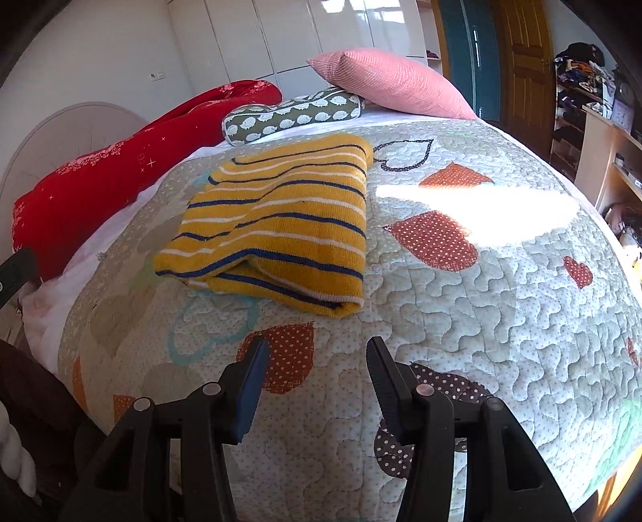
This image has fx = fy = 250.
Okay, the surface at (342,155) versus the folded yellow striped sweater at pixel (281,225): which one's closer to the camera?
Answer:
The folded yellow striped sweater at pixel (281,225)
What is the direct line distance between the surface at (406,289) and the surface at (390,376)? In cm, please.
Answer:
11.5 cm
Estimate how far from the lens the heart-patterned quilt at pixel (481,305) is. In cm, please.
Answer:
15.9 cm
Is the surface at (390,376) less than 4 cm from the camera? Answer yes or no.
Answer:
No
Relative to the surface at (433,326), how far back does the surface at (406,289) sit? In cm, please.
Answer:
2.8 cm
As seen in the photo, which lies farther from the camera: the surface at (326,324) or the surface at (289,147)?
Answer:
The surface at (289,147)
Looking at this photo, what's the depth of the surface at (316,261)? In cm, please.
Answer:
17.4 cm
